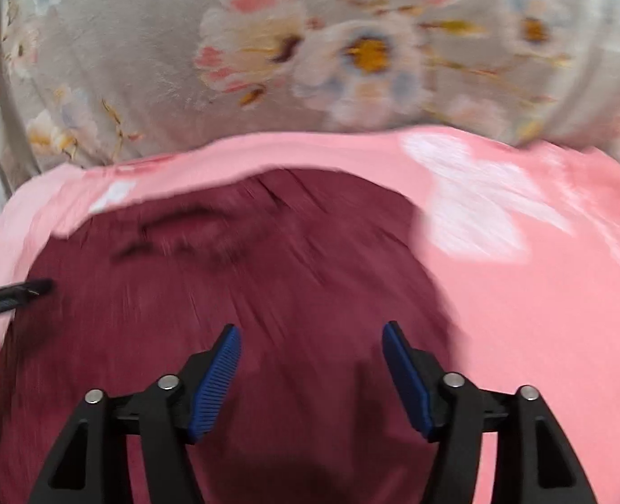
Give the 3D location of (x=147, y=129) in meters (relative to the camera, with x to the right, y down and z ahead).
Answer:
(-0.326, -0.246, 0.448)

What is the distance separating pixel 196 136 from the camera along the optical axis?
473 mm

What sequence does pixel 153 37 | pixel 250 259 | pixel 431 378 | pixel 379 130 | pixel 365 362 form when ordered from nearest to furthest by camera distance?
pixel 431 378, pixel 365 362, pixel 250 259, pixel 153 37, pixel 379 130

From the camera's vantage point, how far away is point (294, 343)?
17.1 centimetres

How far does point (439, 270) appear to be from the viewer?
219 mm

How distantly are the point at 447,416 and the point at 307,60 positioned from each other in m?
0.454

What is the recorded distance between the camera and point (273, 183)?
28.7 cm

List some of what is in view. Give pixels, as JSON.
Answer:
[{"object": "pink blanket", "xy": [558, 321]}]

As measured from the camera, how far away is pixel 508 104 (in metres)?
0.355

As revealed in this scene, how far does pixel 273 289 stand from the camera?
20.4cm

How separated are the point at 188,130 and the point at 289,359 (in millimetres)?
475

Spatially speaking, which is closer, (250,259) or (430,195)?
(250,259)

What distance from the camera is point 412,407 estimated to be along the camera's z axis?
0.074 m

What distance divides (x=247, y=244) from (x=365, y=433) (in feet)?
0.589

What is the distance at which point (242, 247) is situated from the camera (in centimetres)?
24.1

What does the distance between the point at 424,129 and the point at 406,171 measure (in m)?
0.147

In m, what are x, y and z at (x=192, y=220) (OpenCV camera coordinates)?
(-0.130, -0.035, 0.286)
